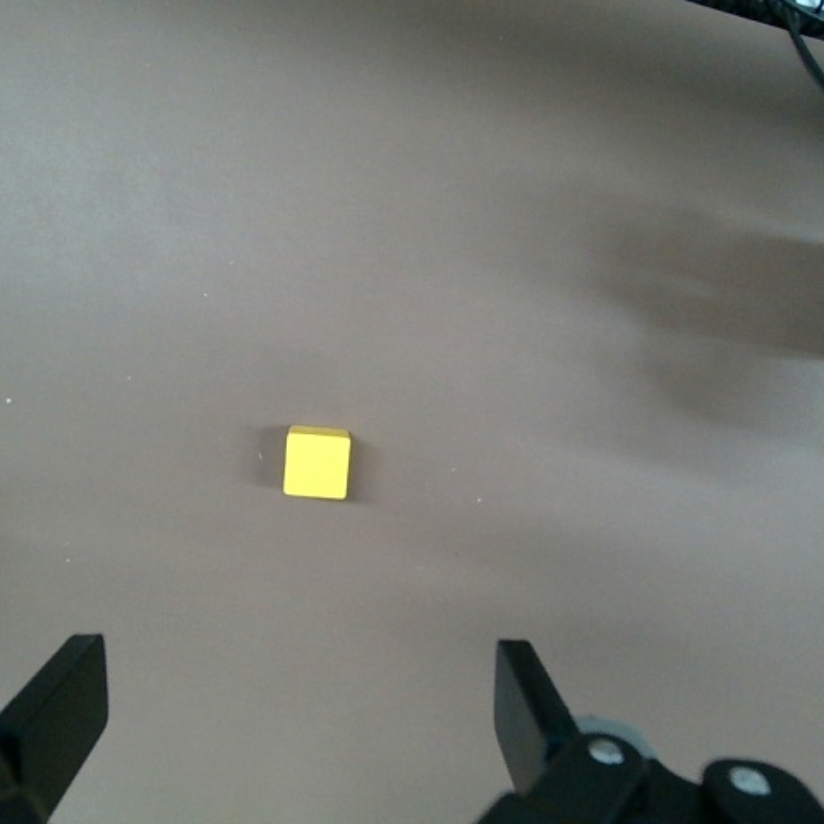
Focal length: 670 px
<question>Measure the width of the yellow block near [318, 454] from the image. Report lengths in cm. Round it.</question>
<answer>5 cm</answer>
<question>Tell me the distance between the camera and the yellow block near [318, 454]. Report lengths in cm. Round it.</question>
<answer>52 cm</answer>
